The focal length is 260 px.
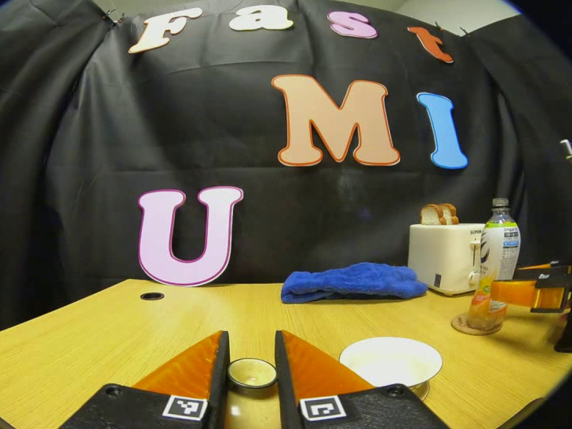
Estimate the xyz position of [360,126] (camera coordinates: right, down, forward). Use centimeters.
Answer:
(23.6, -30.6, 71.0)

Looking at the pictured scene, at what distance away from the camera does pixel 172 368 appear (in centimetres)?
8.0

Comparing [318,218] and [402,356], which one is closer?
[402,356]

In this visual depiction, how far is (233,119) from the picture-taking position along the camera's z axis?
706mm

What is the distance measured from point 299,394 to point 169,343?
312 millimetres

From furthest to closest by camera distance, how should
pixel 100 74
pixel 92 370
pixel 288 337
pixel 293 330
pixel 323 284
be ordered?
pixel 100 74
pixel 323 284
pixel 293 330
pixel 92 370
pixel 288 337

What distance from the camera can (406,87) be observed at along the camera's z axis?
28.80 inches

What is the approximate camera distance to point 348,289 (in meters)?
0.509

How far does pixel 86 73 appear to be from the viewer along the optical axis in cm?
58.6

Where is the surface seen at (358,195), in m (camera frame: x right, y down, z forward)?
(0.221, -0.065, 0.740)

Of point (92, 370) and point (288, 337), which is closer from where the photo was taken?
point (288, 337)

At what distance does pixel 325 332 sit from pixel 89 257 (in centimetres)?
72.3

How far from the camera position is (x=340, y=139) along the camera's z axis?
2.317 ft

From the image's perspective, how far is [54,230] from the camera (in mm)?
532

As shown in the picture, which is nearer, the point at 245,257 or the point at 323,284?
the point at 323,284

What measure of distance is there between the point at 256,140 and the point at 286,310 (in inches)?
21.13

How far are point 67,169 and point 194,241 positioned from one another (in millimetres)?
514

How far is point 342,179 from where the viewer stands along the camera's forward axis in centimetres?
72.9

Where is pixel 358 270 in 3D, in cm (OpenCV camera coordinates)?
(18.3, 15.5, 58.8)

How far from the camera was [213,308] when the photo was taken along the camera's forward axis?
18.37 inches

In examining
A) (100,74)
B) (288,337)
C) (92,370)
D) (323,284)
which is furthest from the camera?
(100,74)

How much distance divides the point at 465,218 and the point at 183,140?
1.020 meters

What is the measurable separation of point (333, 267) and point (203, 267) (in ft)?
1.289
